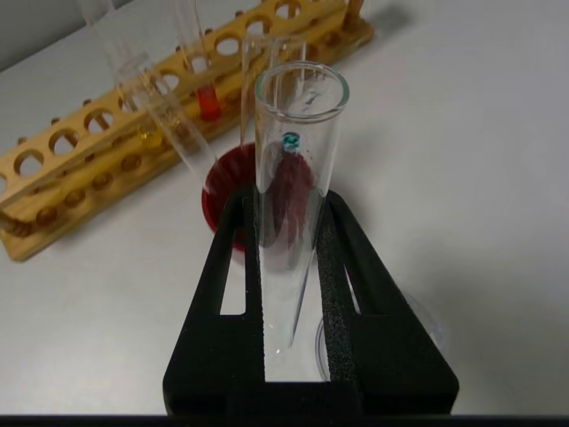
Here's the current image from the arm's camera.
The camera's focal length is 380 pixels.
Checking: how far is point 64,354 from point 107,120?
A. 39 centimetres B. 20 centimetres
B. 20 centimetres
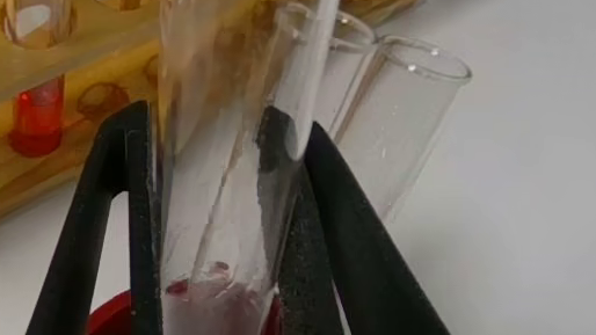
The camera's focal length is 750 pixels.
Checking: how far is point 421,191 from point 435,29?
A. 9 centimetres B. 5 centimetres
A. 9 centimetres
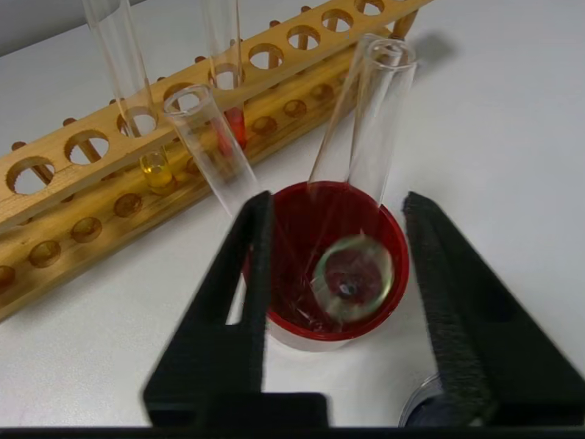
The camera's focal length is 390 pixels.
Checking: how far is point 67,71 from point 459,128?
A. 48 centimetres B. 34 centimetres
B. 34 centimetres
